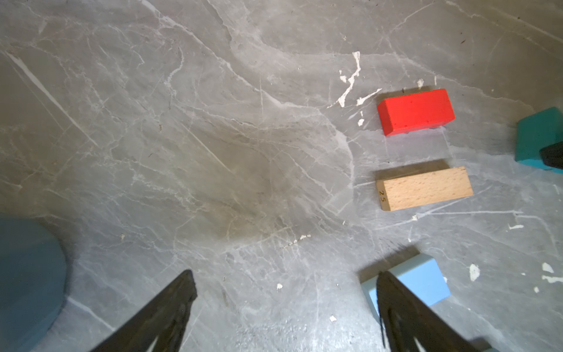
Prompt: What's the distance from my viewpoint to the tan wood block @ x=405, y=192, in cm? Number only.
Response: 16.4

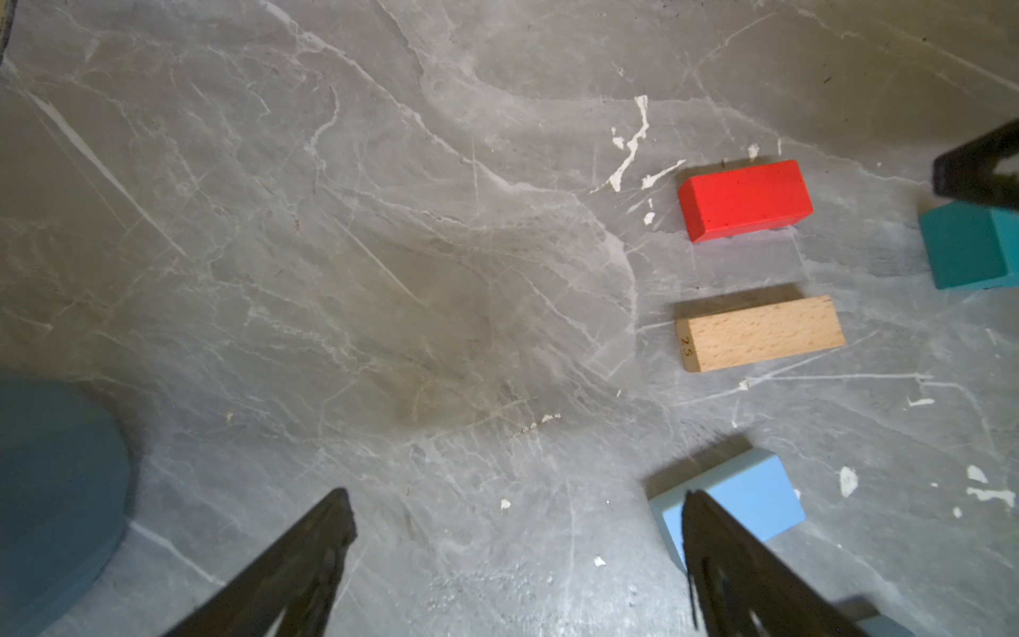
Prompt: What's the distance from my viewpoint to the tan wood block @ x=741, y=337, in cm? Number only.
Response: 17.0

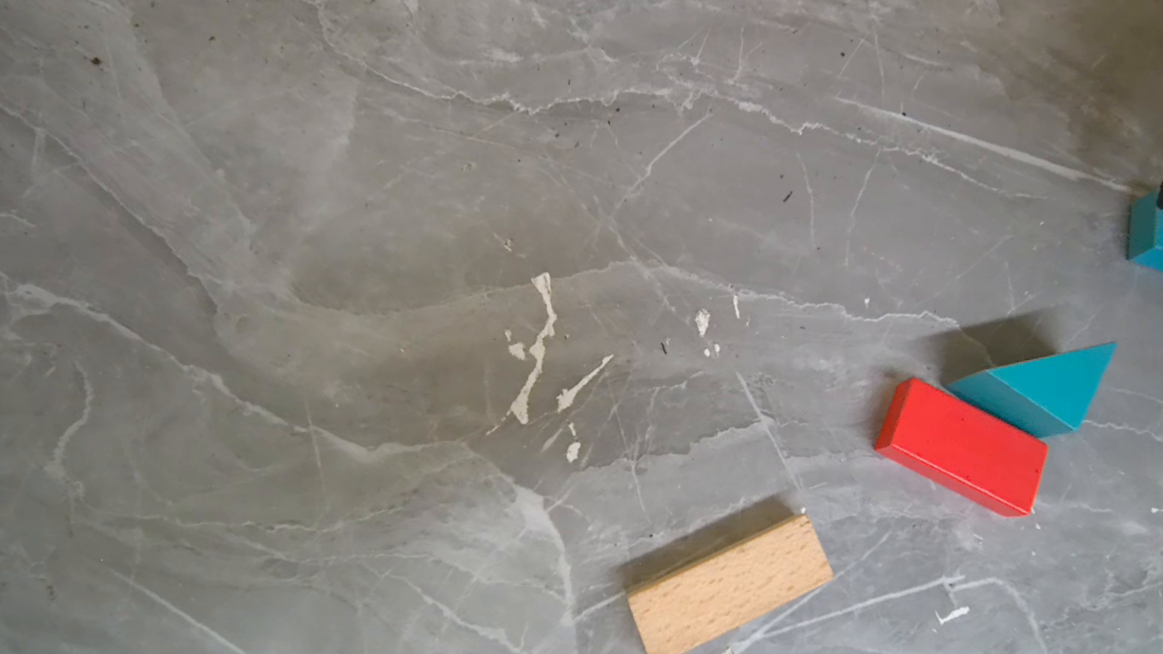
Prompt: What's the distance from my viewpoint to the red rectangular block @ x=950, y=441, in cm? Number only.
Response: 22.5

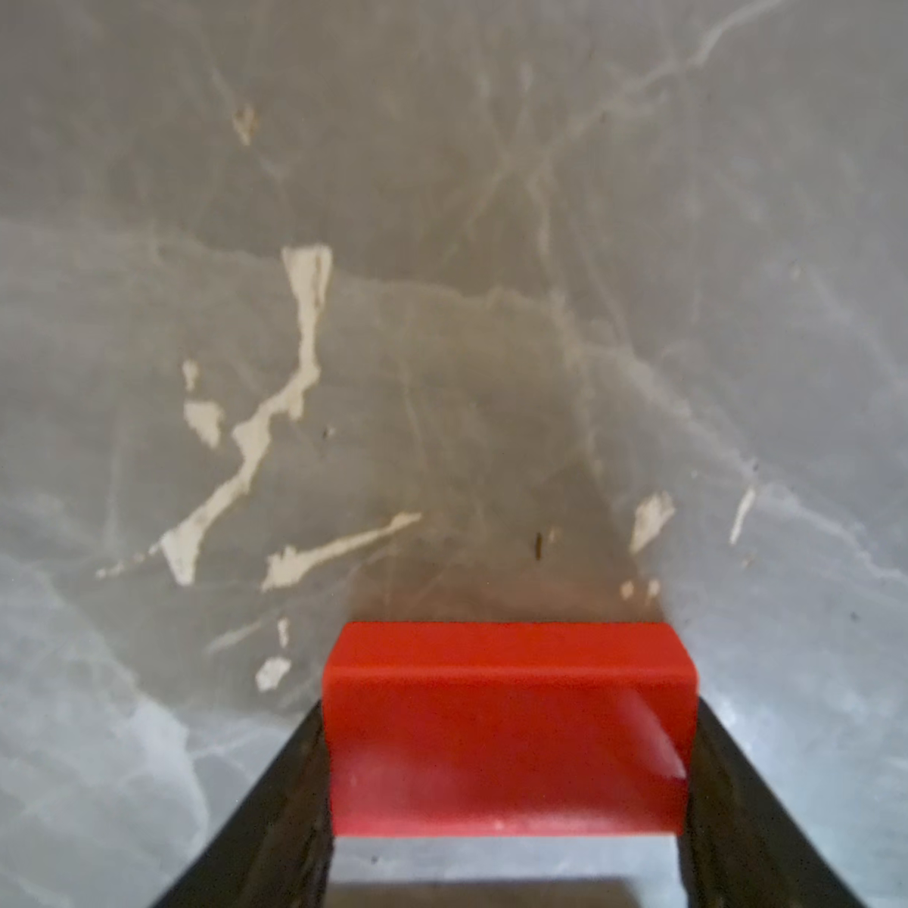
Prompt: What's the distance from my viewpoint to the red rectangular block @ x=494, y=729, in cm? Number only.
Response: 7.8

